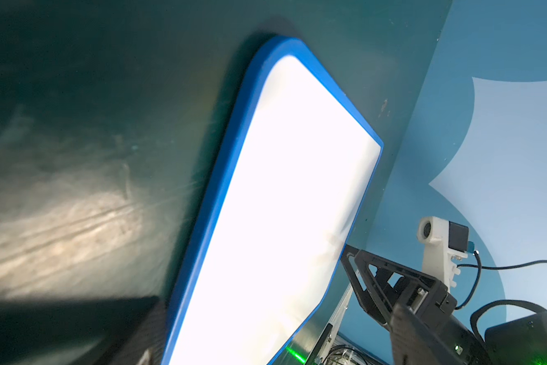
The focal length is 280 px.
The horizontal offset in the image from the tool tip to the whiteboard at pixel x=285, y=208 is 0.3 cm to the right.
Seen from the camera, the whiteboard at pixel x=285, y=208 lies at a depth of 15.4 cm.
